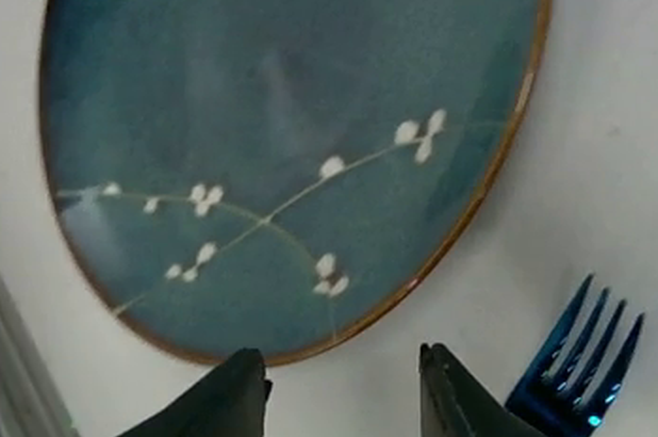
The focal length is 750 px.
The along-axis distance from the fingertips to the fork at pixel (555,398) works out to nineteen millimetres.
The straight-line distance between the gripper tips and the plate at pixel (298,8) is one hundred thirty-nine millimetres.
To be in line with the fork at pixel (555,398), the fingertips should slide fifty-five millimetres right.
